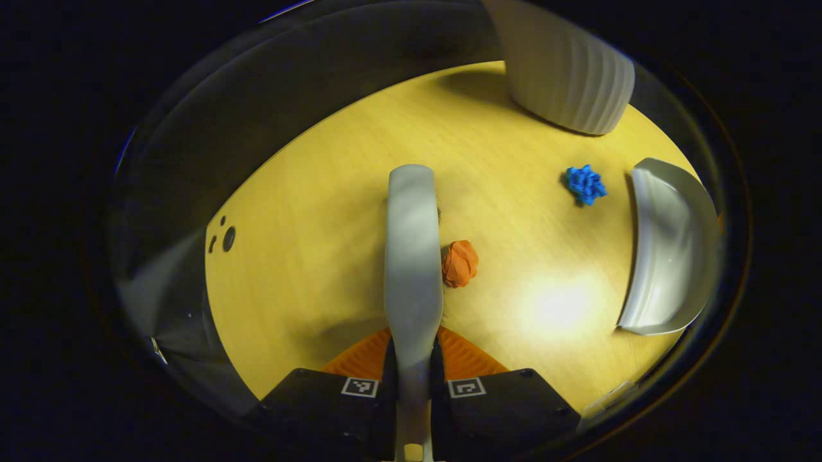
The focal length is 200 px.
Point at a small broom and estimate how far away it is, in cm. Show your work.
Pixel: (411, 256)
Edges: (386, 314), (442, 312)
Size in pixels = sqrt((442 - 386)^2 + (314 - 312)^2) = 56 px
True size: about 3.4 cm
Distance from the camera = focal length * true size / size in pixels = 200 * 3.4 / 56 = 12.1 cm
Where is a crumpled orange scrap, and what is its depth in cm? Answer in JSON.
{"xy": [459, 263], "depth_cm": 14.3}
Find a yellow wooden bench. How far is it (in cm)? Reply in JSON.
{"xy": [309, 256], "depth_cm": 21.0}
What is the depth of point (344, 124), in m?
0.28
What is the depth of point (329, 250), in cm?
20.5
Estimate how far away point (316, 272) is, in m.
0.20
